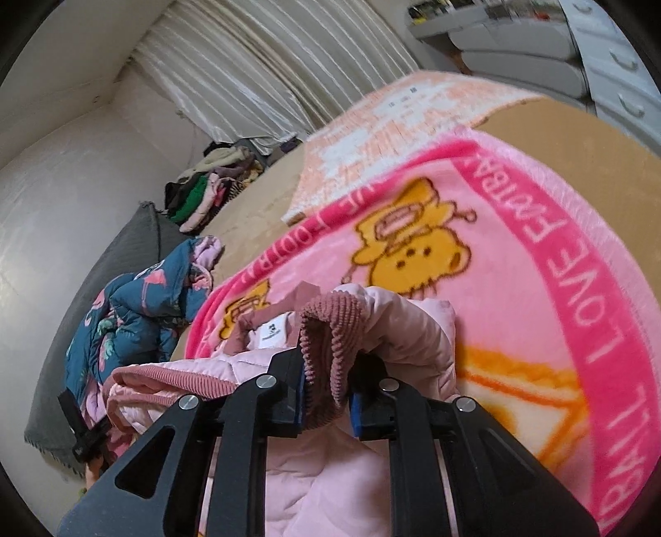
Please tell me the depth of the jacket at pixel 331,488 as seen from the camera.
13.4 cm
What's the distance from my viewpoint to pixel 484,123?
39.6 cm
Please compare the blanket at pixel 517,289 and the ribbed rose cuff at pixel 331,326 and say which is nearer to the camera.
The ribbed rose cuff
